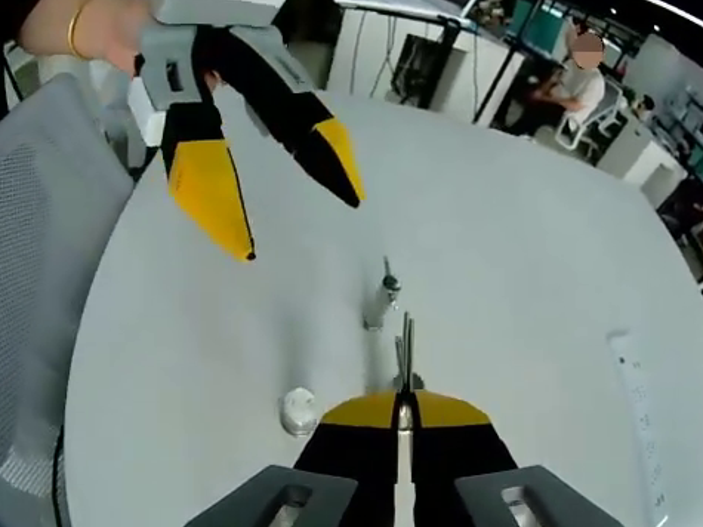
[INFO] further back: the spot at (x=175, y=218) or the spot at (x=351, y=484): The spot at (x=175, y=218).
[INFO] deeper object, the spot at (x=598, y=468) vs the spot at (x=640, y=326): The spot at (x=640, y=326).
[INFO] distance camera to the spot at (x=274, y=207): 31.1 centimetres.
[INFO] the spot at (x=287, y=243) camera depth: 28.9 centimetres.
